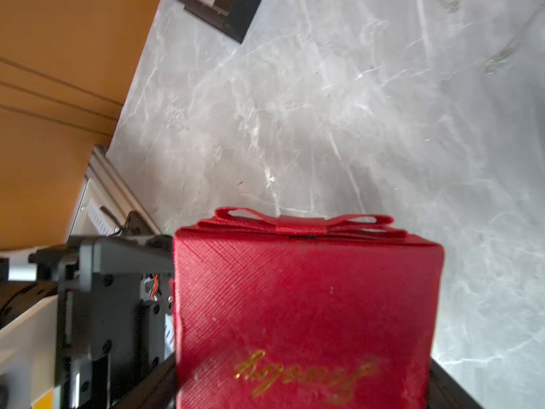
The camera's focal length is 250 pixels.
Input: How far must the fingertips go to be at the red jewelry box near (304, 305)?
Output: Roughly 34 millimeters
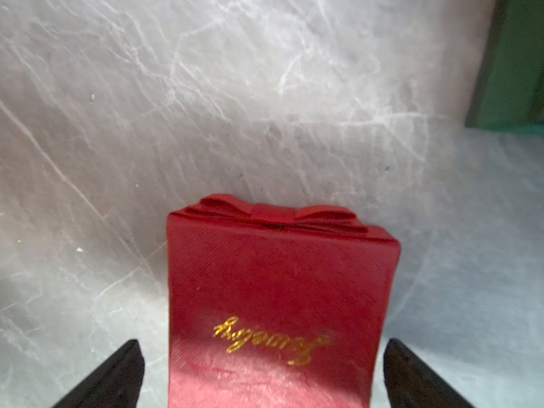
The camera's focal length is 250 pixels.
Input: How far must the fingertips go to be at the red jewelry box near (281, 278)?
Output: Roughly 28 millimeters
